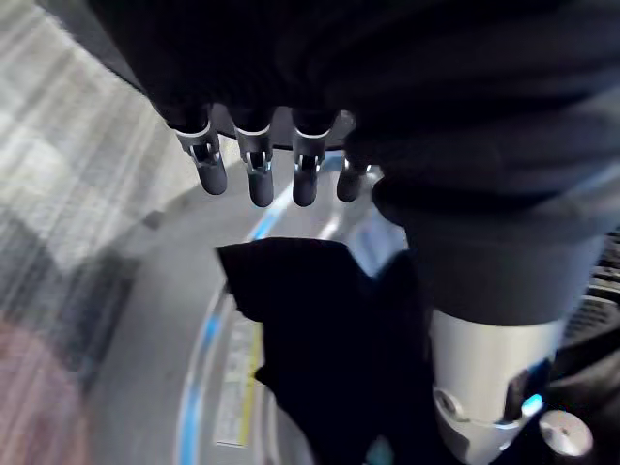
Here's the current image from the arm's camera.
**Question:** Which would the camera see as farther away: the surface at (588, 271) or the surface at (586, 391)?
**Answer:** The surface at (586, 391)

**Question:** Judge whether the surface at (464, 374) lies more than 20 centimetres away from the camera.
**Answer:** No

**Question:** Let me know the depth of the surface at (429, 269). A rough figure will do. Say it as you would aloud.
**Answer:** Seven centimetres

